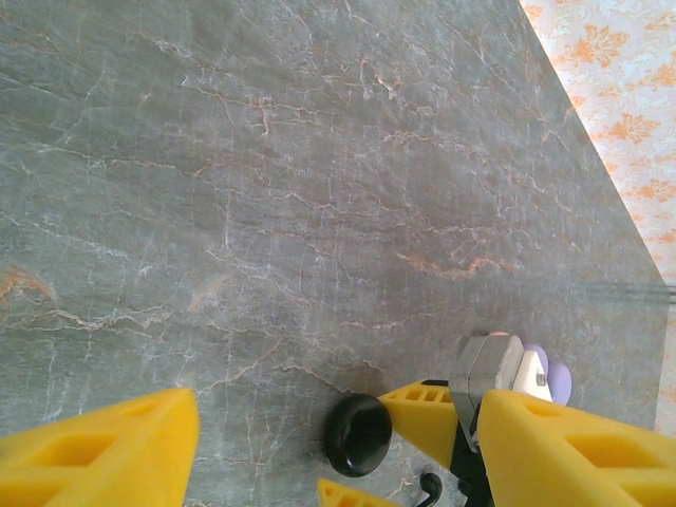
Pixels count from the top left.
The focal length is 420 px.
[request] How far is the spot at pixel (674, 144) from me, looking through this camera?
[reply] 53.8 centimeters
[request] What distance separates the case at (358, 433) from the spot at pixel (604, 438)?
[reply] 19.9 centimeters
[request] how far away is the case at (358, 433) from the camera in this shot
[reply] 25.0 centimeters
